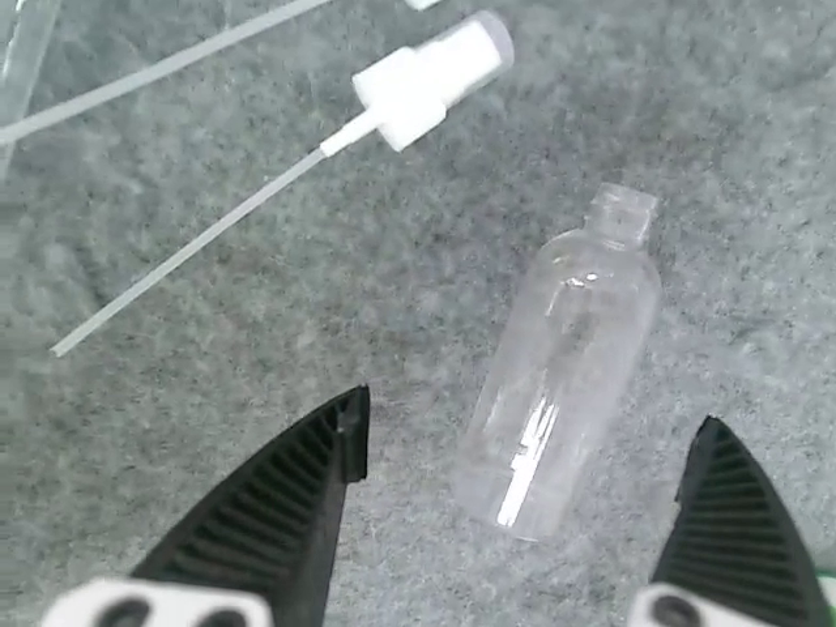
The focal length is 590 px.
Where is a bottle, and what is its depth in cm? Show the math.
Pixel: (588, 299)
Opposite edges: (497, 525), (633, 191)
Apparent span = √((633 − 497)² + (525 − 191)²) = 361 px
True span ≈ 13.7 cm
Depth = focal length × true span ÷ apparent span = 590 × 13.7 ÷ 361 = 22.4 cm
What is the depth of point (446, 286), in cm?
19.9
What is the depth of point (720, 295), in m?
0.225
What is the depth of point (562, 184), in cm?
19.8
